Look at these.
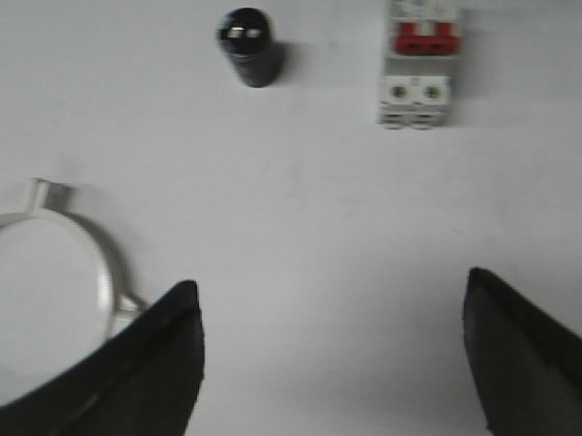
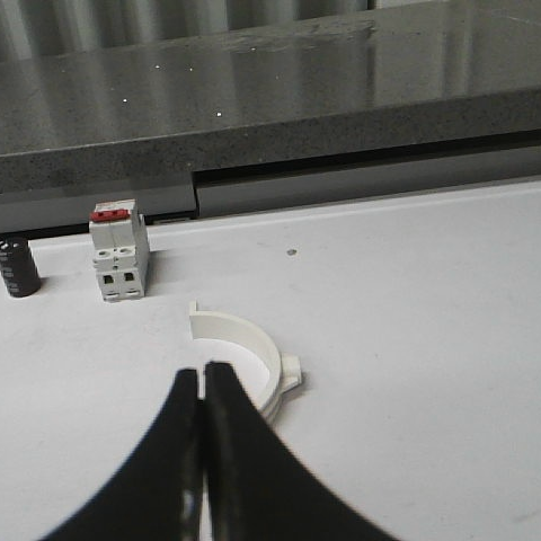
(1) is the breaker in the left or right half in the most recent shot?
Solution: Left.
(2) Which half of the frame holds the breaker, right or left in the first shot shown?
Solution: Right.
